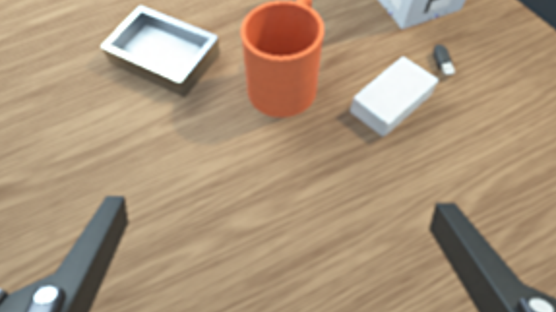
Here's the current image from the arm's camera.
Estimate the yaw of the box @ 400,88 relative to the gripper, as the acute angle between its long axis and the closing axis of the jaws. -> 43°
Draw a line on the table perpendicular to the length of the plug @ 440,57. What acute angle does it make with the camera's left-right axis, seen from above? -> 5°
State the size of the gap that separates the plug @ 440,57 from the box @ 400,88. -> 2.1 cm
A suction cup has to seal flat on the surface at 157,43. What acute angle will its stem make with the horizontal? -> 89°
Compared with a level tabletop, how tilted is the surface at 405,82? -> 0°
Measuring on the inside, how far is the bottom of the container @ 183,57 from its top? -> 2.0 cm
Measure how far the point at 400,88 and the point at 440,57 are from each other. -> 6.5 cm
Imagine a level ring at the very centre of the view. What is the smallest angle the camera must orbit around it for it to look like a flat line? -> 60°
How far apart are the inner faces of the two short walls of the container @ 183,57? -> 8.9 cm
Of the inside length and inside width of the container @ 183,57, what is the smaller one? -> 5.5 cm
